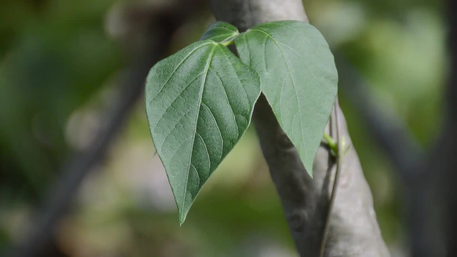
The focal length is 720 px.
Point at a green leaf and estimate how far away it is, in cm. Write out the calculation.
Position in the image: (197, 113)
Opposite edges: (179, 221), (214, 41)
Apparent size = sqrt((214 - 179)**2 + (221 - 41)**2) = 183 px
Actual size ~ 8.4 cm
Depth = focal length * actual size / apparent size = 720 * 8.4 / 183 = 33.0 cm
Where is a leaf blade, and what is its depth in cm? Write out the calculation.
Position in the image: (294, 79)
Opposite edges: (273, 22), (311, 175)
Apparent size = sqrt((311 - 273)**2 + (175 - 22)**2) = 158 px
Actual size ~ 7.7 cm
Depth = focal length * actual size / apparent size = 720 * 7.7 / 158 = 35.1 cm
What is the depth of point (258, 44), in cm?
35.5
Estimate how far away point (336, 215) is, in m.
0.43
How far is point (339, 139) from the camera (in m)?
0.42
